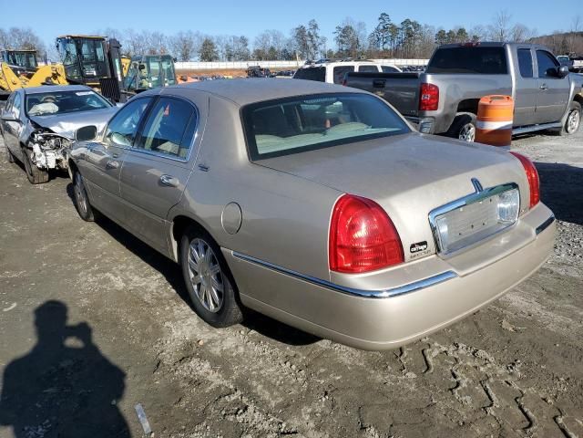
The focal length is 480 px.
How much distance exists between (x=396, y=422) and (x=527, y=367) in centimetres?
95

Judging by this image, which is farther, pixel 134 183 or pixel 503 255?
pixel 134 183

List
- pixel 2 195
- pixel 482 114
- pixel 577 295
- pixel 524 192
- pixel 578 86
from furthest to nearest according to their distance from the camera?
pixel 578 86
pixel 2 195
pixel 482 114
pixel 577 295
pixel 524 192

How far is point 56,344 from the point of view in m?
3.33

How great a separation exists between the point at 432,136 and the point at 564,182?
164 inches

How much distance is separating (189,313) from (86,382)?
0.96 m

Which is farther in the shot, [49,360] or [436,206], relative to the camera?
[49,360]

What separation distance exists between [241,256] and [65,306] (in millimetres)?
1924

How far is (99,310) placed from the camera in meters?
3.80

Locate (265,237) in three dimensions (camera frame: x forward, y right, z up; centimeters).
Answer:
(265, -14, -10)

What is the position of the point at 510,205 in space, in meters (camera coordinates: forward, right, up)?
(2.98, 1.36, 0.08)

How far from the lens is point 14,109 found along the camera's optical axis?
9.30m

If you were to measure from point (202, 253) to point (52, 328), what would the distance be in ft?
4.27

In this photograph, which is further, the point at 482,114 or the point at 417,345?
the point at 482,114

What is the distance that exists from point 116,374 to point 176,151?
1.59 metres

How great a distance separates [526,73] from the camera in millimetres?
9438

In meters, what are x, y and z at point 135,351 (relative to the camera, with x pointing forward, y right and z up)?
(3.22, -1.05, -0.89)

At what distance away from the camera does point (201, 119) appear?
133 inches

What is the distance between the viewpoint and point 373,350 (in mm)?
2441

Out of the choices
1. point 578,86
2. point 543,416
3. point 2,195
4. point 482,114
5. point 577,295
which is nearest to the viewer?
point 543,416

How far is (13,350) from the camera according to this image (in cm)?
327

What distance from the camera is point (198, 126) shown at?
3385mm

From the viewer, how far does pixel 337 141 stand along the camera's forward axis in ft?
10.9
